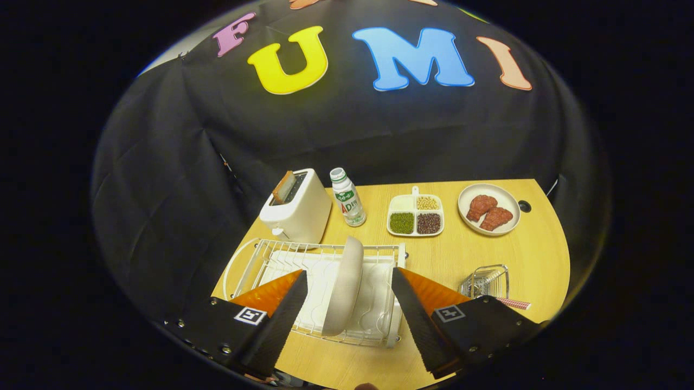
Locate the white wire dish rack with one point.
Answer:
[282, 255]

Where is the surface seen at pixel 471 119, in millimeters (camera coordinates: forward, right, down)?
(448, 413, -329)

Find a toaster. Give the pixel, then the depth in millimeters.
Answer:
(297, 208), 411 millimeters

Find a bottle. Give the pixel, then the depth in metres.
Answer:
[348,197], 0.446 metres

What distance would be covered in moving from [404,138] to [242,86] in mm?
702

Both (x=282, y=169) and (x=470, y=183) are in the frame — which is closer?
(x=470, y=183)

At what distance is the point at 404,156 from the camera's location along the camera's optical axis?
0.623 metres

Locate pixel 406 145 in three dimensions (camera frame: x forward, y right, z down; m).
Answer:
(0.586, 0.195, -0.233)

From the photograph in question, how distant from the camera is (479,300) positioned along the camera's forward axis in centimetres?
6.6

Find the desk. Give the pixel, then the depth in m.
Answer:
[487,259], 0.314 m

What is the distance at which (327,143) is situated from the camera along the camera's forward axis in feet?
2.082

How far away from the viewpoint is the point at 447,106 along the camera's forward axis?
444 millimetres

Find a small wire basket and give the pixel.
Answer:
(485, 280)

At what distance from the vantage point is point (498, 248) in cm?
32.2

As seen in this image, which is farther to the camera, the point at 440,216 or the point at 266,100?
the point at 266,100

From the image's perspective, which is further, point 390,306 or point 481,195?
point 481,195

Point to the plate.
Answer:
(344, 287)

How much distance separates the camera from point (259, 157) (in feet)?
2.379

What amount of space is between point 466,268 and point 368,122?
1.894 feet

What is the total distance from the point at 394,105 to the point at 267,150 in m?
0.558

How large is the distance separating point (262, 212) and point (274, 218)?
5.2 centimetres

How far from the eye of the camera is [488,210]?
1.337 feet

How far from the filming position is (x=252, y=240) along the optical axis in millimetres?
571
